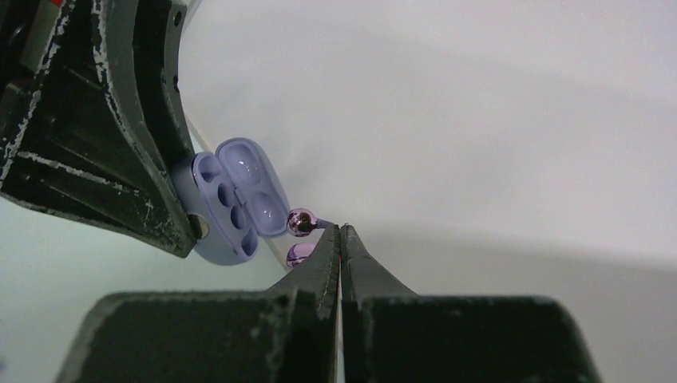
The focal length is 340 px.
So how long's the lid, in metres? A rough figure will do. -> 0.06
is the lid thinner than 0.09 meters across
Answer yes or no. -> Yes.
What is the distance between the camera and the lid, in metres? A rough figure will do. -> 0.19
